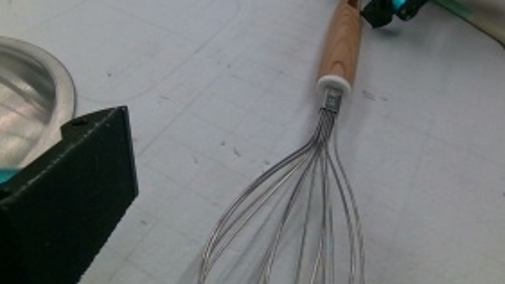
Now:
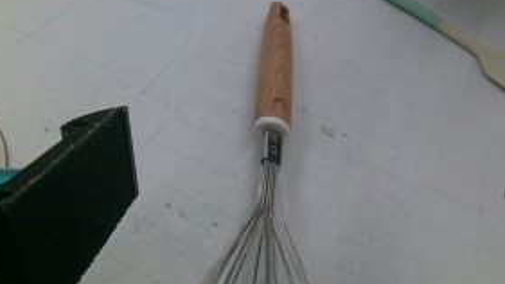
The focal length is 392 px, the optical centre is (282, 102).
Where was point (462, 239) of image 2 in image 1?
[497, 192]
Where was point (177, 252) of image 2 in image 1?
[232, 181]
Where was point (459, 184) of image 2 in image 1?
[492, 147]
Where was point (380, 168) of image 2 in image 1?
[417, 128]
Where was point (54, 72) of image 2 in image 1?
[115, 29]
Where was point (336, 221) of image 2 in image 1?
[379, 168]
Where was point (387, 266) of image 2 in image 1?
[427, 209]
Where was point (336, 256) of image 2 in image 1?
[380, 196]
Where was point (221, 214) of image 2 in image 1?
[273, 154]
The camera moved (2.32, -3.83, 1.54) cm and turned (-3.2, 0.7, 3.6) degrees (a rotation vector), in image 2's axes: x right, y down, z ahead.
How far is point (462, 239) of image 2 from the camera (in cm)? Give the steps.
In image 1: (497, 192)
Lens distortion: small
Corrected for the turn = (497, 192) rotated by (3.2, -0.7, -3.6) degrees = (493, 155)
Parallax in y = 155 - 239 = -84 px
Pixels from centre = 155 - 102 = 53 px
Depth = (focal length × move down - pixels from centre × move ahead) / parallax = (392 × (-3.83) - 53 × 1.54) / (-84) = (-1501.36 - 81.62) / (-84) = -1582.98 / (-84) = 18.8 cm
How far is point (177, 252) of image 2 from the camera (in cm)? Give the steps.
In image 1: (232, 181)
Lens distortion: small
Corrected for the turn = (232, 181) rotated by (3.2, -0.7, -3.6) degrees = (232, 162)
Parallax in y = 162 - 252 = -90 px
Pixels from centre = 162 - 102 = 60 px
Depth = (focal length × move down - pixels from centre × move ahead) / parallax = (392 × (-3.83) - 60 × 1.54) / (-90) = (-1501.36 - 92.4) / (-90) = -1593.76 / (-90) = 17.7 cm
